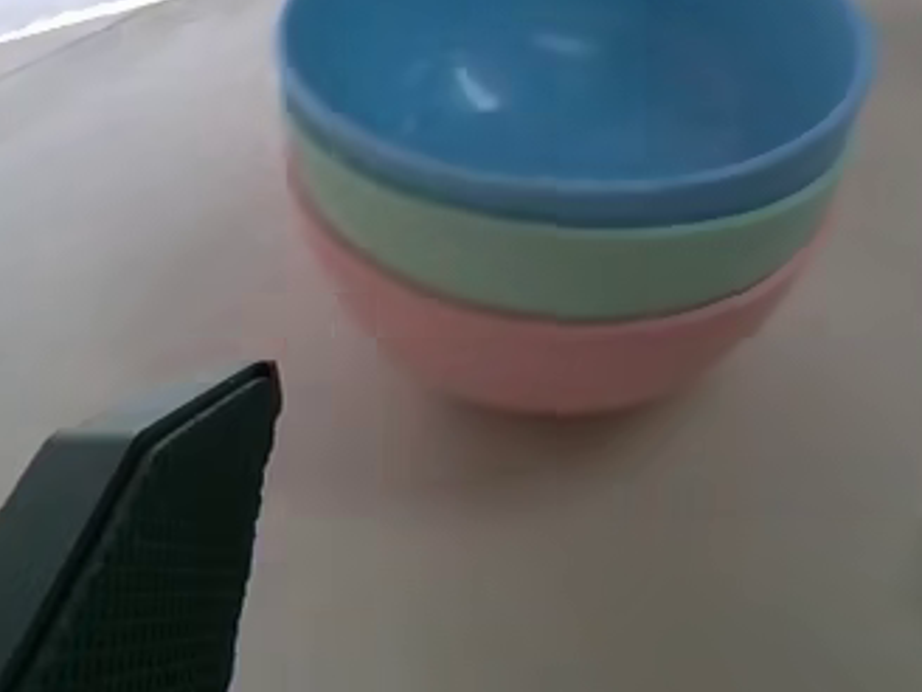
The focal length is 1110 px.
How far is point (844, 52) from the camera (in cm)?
24.2
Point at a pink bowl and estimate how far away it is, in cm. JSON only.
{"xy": [521, 364], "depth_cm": 22.2}
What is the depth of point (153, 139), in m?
0.33
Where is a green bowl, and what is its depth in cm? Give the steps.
Location: (465, 257)
Opposite edges: (317, 210), (799, 250)
Size in the image = √((799 − 317)² + (250 − 210)²) = 484 px
Actual size ≈ 9.7 cm
Distance from the camera = focal length × actual size / size in the image = 1110 × 9.7 / 484 = 22.2 cm
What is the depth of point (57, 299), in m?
0.27
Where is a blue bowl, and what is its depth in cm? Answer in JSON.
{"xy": [560, 60], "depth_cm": 29.6}
